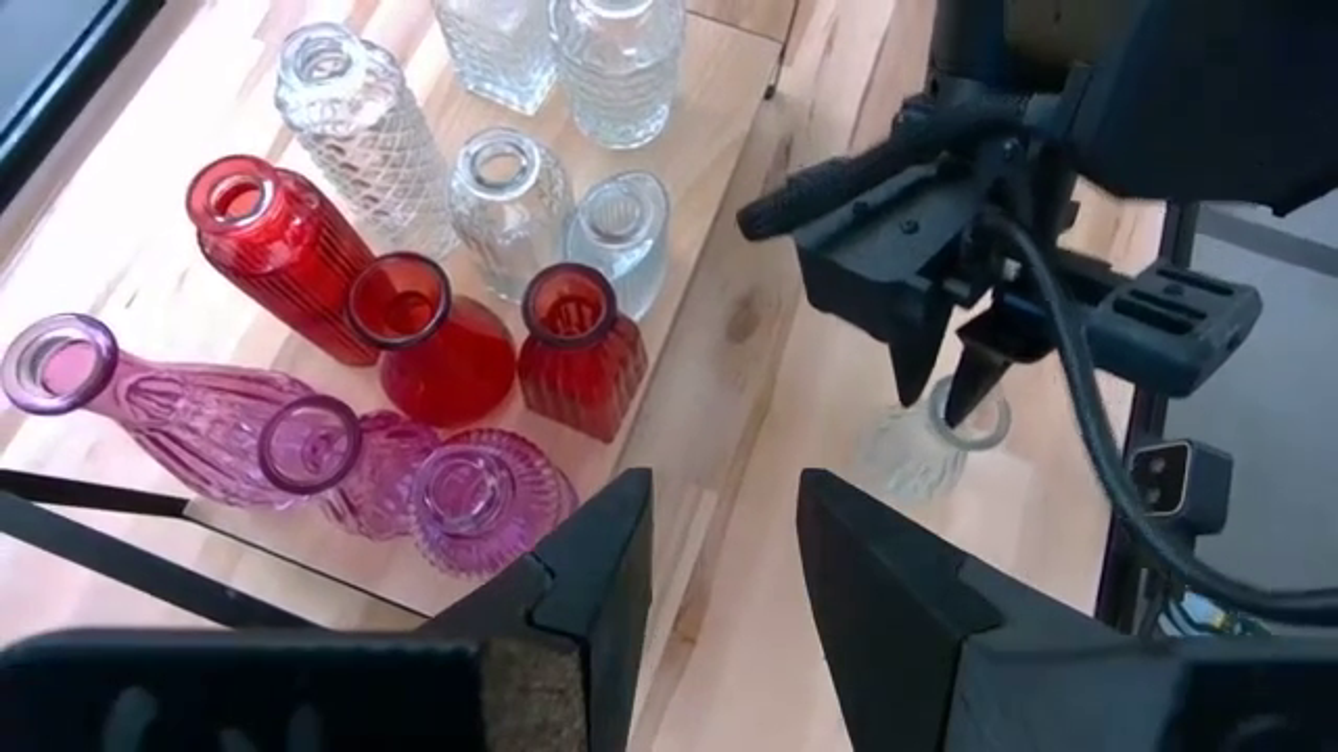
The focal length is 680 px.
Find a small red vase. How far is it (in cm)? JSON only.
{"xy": [444, 337], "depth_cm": 30.2}
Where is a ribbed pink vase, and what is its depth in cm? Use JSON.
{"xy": [490, 498], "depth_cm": 23.7}
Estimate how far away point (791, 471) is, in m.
0.409
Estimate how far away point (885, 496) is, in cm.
40.7
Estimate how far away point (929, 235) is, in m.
0.208
